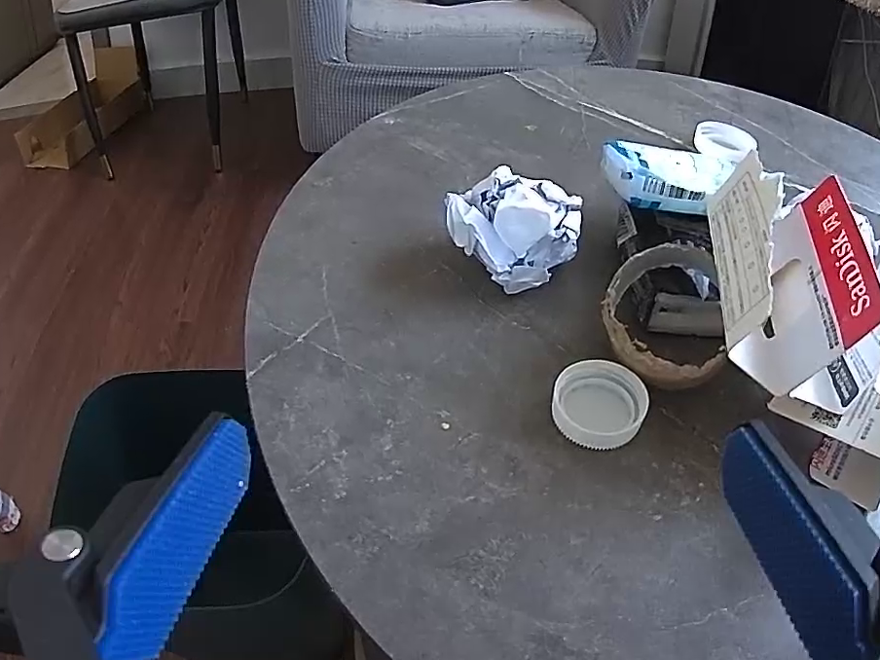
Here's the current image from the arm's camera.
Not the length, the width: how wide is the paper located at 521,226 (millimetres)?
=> 45 mm
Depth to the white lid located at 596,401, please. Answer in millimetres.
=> 191 mm
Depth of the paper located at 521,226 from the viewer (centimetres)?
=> 22.1 cm
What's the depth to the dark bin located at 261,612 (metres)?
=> 0.337 m
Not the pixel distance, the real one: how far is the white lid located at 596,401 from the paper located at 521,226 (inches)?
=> 2.7 in
